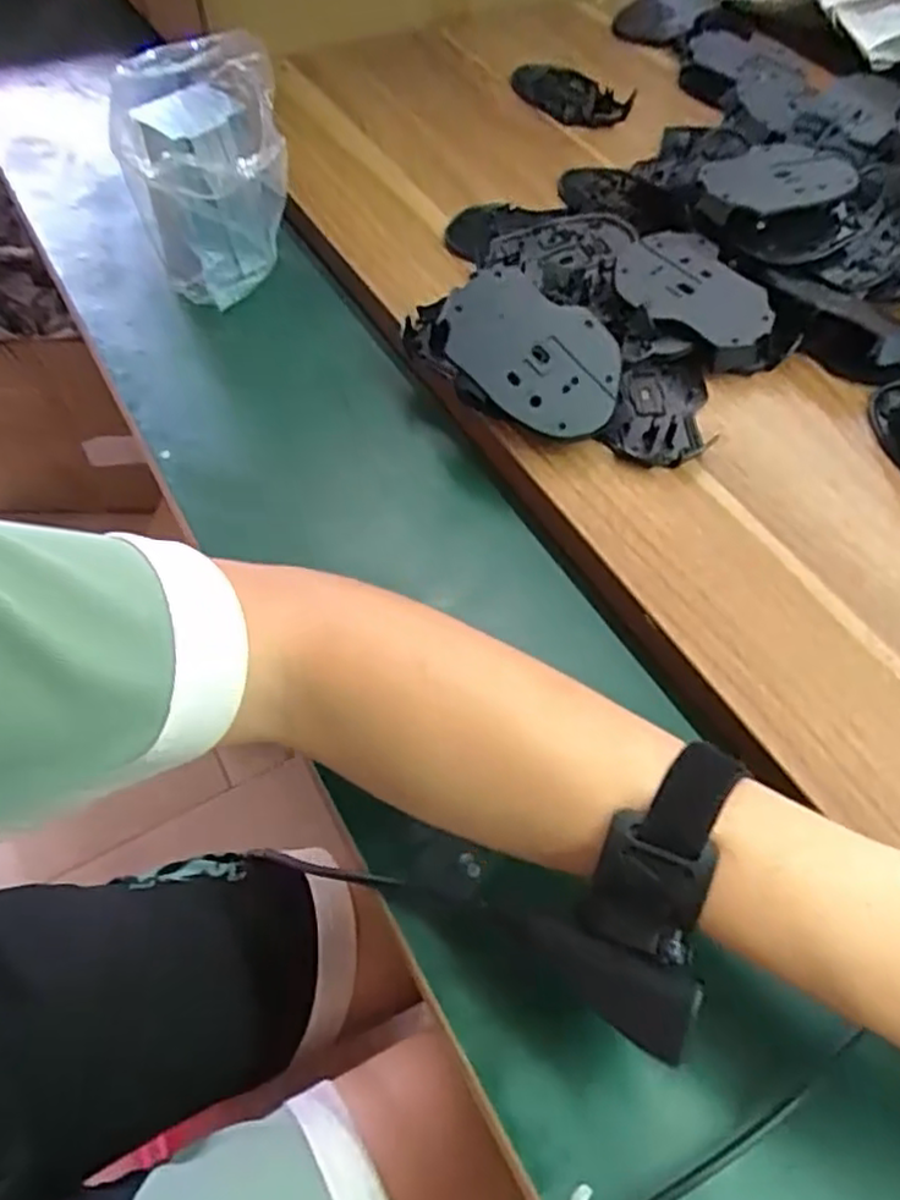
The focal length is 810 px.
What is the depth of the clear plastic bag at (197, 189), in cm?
51.2
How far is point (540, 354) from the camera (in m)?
0.449
